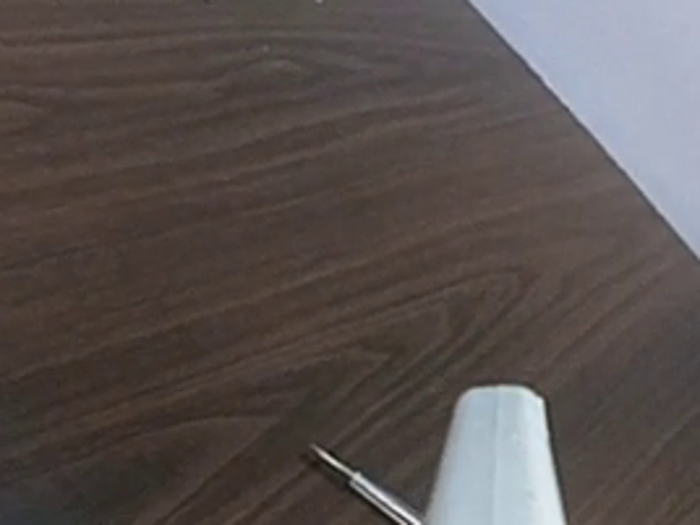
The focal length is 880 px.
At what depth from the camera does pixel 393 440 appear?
15.58 inches

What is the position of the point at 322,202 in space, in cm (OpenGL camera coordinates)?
(-1.5, 3.3, -48.3)

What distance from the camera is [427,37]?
695mm

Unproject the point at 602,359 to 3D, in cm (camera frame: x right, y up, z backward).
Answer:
(15.6, -6.0, -52.8)

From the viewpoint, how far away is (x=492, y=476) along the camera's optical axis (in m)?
0.107

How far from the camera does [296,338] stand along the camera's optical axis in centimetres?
40.5

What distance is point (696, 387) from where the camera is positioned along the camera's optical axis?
0.568 meters

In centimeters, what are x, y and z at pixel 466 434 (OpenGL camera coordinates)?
(1.7, -2.6, -12.9)

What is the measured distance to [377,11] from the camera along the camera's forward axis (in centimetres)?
67.7

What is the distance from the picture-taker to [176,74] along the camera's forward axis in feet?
1.589

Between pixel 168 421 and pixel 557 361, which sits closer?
pixel 168 421

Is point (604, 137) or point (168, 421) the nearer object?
point (168, 421)

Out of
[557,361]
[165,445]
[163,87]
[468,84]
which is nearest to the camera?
[165,445]

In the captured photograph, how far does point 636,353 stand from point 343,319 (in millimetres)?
231

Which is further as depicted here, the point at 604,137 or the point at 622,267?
the point at 604,137

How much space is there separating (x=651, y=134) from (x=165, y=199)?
0.507 meters

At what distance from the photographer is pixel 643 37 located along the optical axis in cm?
74.6

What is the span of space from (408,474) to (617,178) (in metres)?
0.424

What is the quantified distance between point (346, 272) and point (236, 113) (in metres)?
0.116

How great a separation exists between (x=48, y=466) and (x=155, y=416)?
0.170 feet

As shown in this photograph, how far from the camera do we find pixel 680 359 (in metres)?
0.583

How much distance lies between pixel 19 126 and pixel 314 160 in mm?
174

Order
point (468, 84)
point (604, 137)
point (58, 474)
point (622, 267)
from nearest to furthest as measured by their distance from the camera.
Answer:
point (58, 474)
point (622, 267)
point (468, 84)
point (604, 137)
